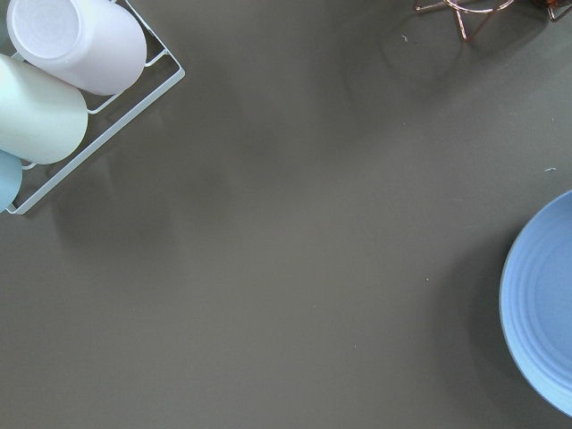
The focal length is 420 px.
distance from camera to pixel (191, 103) - 426 mm
pixel (372, 184) depth from viewpoint - 413 mm
3D dist pixel (63, 272) to pixel (191, 103) - 217 mm
distance from camera to pixel (63, 272) - 424 mm
measured depth of pixel (164, 176) - 424 mm
distance from camera to pixel (489, 15) - 371 mm
depth reading for pixel (106, 356) - 417 mm
depth at pixel (268, 68) - 424 mm
